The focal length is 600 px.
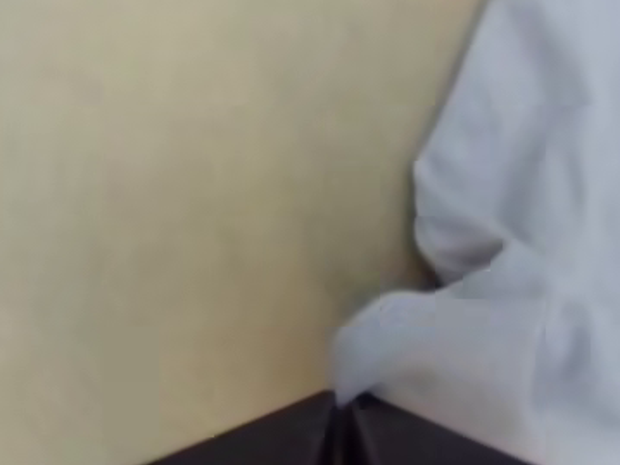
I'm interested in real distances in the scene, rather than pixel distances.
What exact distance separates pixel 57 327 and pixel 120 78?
6.7 centimetres

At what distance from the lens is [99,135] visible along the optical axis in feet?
0.48

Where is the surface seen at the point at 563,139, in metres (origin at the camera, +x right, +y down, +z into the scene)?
(0.074, -0.028, 0.162)

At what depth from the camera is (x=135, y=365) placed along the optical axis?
151 millimetres

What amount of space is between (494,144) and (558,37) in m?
0.04

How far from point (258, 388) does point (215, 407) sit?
0.042 feet

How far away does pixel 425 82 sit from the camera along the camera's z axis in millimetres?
159

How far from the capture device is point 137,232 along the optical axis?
0.15 meters

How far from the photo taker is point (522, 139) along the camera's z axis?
0.527 feet

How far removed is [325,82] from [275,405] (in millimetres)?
88

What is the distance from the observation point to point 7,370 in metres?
0.14

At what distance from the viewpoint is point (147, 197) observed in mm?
149

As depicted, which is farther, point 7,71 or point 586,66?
point 586,66

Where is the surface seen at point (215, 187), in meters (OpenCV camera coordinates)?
(-0.024, -0.012, 0.152)

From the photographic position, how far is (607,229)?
0.16 metres

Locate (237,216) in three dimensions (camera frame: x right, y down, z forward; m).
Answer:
(-0.019, -0.004, 0.153)

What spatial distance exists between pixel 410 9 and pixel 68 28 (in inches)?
3.70

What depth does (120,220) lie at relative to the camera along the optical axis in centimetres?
14.9
